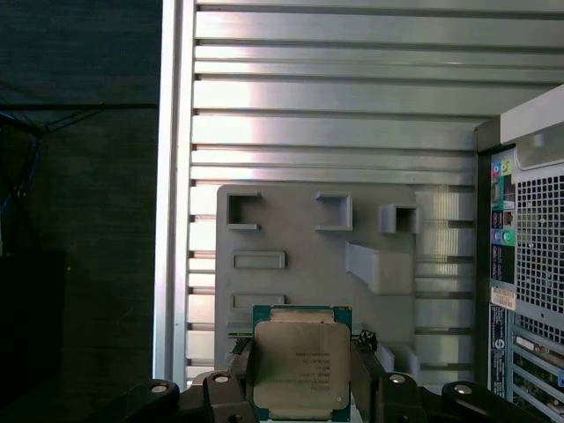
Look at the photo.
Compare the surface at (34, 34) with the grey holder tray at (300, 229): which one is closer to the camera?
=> grey holder tray at (300, 229)
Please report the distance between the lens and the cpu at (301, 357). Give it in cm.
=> 15.6
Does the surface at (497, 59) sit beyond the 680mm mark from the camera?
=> No.
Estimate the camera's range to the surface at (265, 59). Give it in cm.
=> 39.3
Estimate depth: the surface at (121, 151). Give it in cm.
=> 124.3
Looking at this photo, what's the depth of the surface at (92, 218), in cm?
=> 123.8
